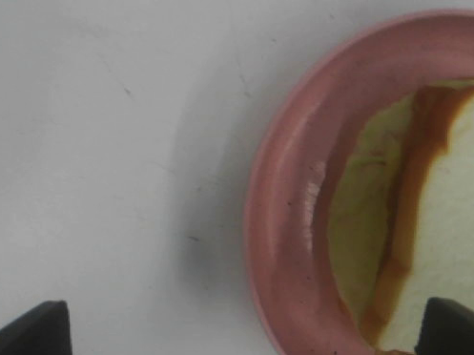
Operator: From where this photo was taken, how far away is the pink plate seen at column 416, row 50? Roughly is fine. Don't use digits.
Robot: Twenty-four centimetres.
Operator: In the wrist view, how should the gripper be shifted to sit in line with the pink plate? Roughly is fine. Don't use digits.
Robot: Nine centimetres to the right / six centimetres up.
